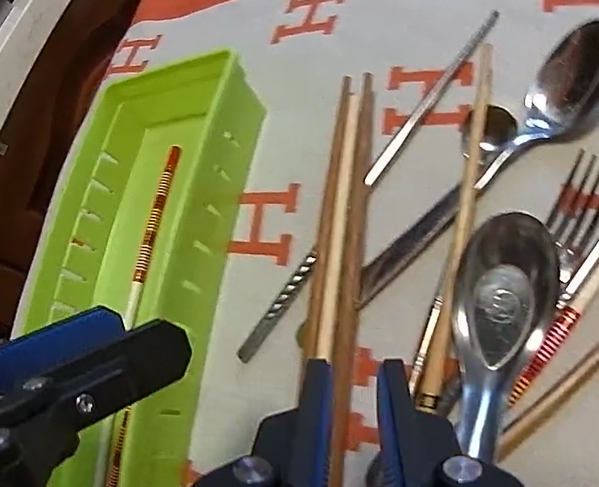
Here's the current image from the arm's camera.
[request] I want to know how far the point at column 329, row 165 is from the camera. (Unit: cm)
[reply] Roughly 25.1 cm from the viewpoint.
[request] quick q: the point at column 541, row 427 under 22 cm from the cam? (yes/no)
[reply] Yes
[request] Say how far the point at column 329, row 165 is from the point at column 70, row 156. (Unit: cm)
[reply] Roughly 24.7 cm in a straight line.
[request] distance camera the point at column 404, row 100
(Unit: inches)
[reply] It's roughly 9.6 in from the lens.
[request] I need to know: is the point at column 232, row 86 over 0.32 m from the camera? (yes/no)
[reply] No
